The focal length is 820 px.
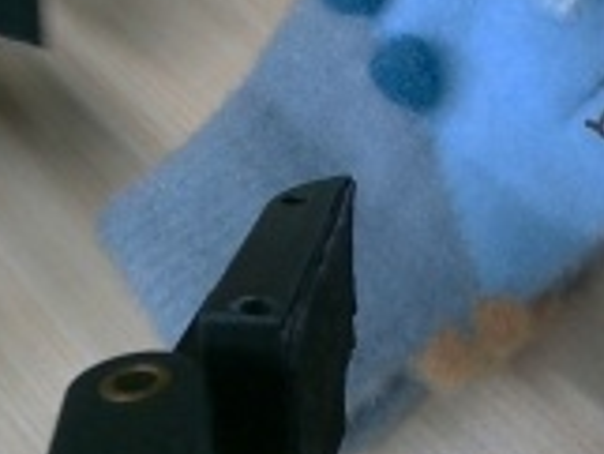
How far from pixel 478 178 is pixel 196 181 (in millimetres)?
49

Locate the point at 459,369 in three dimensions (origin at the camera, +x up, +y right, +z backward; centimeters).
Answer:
(-2.3, 2.5, -12.8)

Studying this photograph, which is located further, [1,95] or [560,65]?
[1,95]

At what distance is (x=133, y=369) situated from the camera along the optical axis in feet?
0.241

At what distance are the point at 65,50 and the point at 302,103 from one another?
0.301 ft

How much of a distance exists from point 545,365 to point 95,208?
10.8 centimetres

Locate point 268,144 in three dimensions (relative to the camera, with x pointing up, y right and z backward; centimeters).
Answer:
(1.5, -0.5, -14.7)

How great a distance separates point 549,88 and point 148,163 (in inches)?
3.72

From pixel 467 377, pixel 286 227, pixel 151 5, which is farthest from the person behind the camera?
pixel 151 5

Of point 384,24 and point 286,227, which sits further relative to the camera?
point 384,24

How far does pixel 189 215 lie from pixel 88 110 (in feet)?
0.228

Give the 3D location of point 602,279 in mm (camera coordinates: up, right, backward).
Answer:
(-9, 52, -135)

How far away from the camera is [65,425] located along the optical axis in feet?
0.219

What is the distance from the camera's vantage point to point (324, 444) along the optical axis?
8.5 cm

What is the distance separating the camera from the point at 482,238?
134 millimetres

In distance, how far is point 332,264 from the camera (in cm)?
8.8

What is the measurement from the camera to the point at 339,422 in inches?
3.63

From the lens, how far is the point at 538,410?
0.444 feet

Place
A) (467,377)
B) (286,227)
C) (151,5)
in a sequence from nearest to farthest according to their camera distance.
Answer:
1. (286,227)
2. (467,377)
3. (151,5)

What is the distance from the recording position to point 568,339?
0.136 meters

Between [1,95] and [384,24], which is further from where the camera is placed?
[1,95]

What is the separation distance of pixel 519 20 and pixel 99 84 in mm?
109

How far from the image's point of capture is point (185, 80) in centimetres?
19.2
